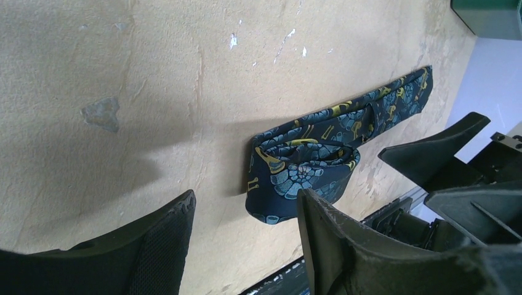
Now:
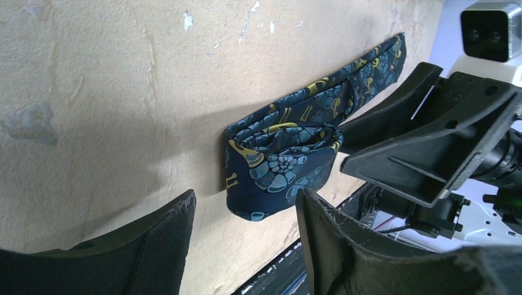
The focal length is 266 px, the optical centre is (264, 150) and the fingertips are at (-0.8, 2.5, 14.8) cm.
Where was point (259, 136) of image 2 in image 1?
[282, 147]
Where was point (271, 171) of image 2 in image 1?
[289, 179]
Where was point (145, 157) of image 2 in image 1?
[182, 153]
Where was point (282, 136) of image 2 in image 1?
[303, 150]
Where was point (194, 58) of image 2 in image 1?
[234, 72]
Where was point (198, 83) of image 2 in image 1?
[234, 94]
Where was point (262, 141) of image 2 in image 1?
[284, 152]
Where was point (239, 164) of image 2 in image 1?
[262, 169]
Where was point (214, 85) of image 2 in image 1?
[248, 98]
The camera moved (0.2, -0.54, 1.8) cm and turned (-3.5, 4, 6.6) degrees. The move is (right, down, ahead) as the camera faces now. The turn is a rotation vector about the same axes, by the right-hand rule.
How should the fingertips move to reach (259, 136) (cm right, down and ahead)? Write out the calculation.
In image 1: (282, 147)
Lens distortion: small
Corrected for the turn = (282, 147) rotated by (3.5, -4, -6.6) degrees = (262, 130)
Parallax in y = 130 - 136 = -6 px, too small to triangulate
Depth by eye ≈ 18.6 cm
Right of the camera = (x - centre x) · depth / focal length = (259 - 264) · 18.6 / 266 = -0.3 cm
Down from the camera = (y - centre y) · depth / focal length = (136 - 150) · 18.6 / 266 = -1.0 cm
Offset = (right, down, depth) - fingertips = (-0.3, -1.0, 18.6) - (-0.8, 2.5, 14.8) = (0.5, -3.5, 3.8) cm
Between the fingers? no
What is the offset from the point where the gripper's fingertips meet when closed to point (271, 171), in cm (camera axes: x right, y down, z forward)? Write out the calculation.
In image 1: (289, 179)
Lens distortion: small
Corrected for the turn = (289, 179) rotated by (3.5, -4, -6.6) degrees = (273, 161)
Parallax in y = 161 - 171 = -10 px
Pixels from centre = 161 - 150 = 11 px
Depth = (focal length · move down - pixels from centre · move ahead) / parallax = (266 · (-0.54) - 11 · 1.8) / (-10) = (-143.64 - 19.8) / (-10) = -163.44 / (-10) = 16.3 cm
Right of the camera = (x - centre x) · depth / focal length = (271 - 264) · 16.3 / 266 = 0.4 cm
Down from the camera = (y - centre y) · depth / focal length = (171 - 150) · 16.3 / 266 = 1.3 cm
Offset = (right, down, depth) - fingertips = (0.4, 1.3, 16.3) - (-0.8, 2.5, 14.8) = (1.2, -1.2, 1.5) cm
Between the fingers? no
